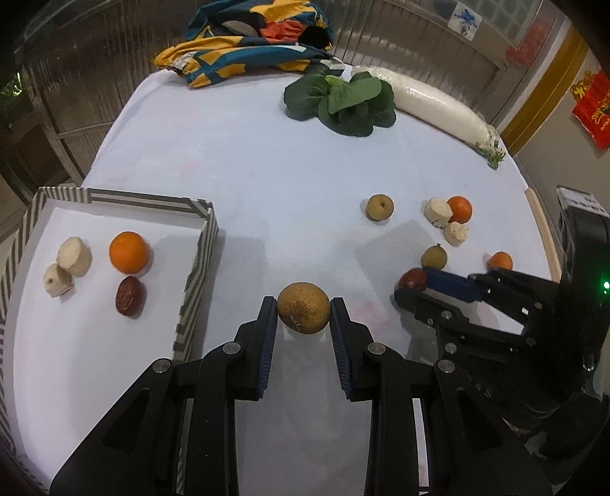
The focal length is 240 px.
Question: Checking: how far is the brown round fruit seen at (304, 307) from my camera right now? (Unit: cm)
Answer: Maybe 10.8 cm.

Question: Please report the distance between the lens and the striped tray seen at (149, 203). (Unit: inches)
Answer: 5.9 in or so.

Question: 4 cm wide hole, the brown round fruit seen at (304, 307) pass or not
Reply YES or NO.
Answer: YES

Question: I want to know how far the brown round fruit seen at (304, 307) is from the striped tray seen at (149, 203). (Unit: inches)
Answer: Roughly 5.4 in.

